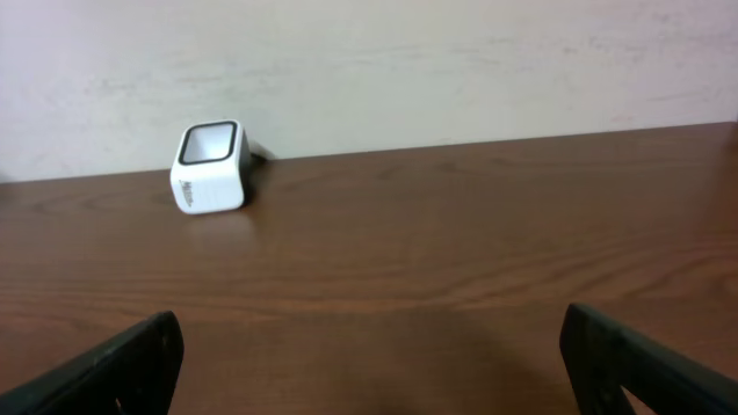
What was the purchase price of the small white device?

The photo cannot tell.

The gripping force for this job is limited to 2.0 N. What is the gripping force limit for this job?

The gripping force limit for this job is 2.0 N.

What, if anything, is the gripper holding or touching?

Nothing.

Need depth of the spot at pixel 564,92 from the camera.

Along the camera's viewing axis, the spot at pixel 564,92 is 549 millimetres out.

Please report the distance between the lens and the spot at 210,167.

The camera is separated from the spot at 210,167 by 456 millimetres.

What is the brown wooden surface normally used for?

It is normally used for supporting objects that are placed on it.

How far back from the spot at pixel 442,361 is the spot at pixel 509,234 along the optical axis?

The range offset of the spot at pixel 509,234 beyond the spot at pixel 442,361 is 115 millimetres.

